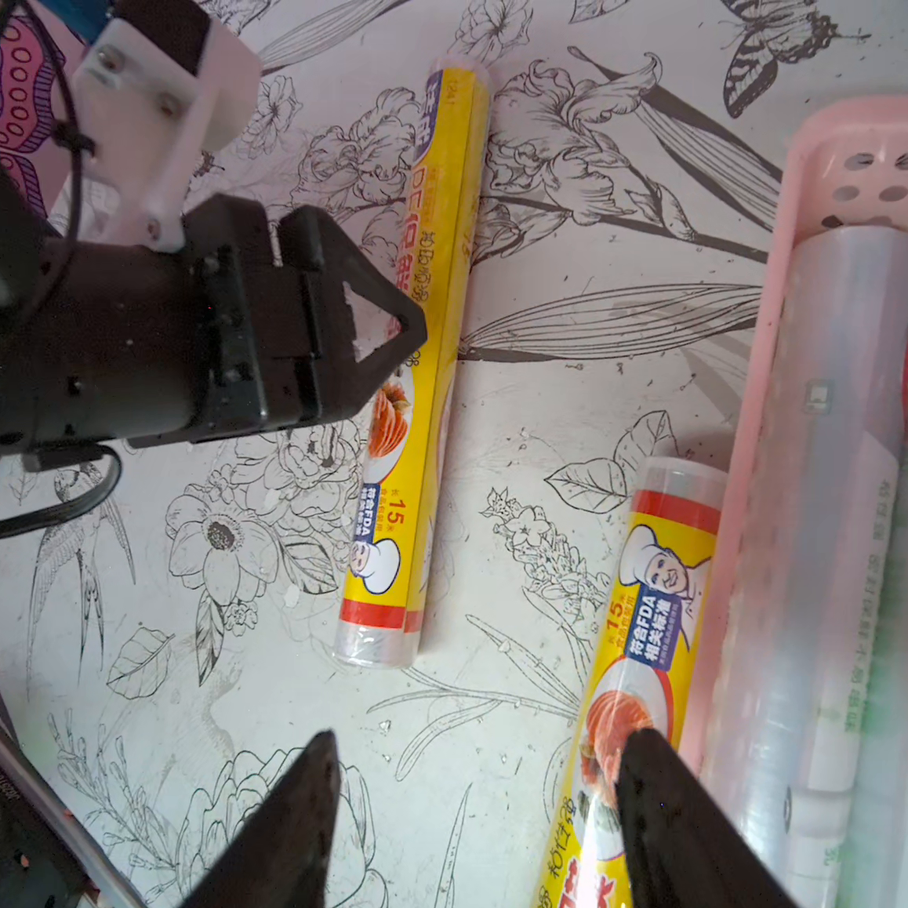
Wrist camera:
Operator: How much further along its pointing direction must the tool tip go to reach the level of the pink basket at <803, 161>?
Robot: 5.4 inches
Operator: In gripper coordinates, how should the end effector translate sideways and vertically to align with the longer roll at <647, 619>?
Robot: 2.5 inches right, 2.2 inches down
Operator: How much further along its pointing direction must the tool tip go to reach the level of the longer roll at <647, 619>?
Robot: 3.8 inches
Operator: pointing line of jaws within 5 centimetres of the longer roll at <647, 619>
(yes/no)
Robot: no
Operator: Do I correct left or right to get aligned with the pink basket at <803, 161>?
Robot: right
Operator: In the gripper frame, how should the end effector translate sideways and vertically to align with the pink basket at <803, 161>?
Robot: 4.1 inches right, 3.6 inches up
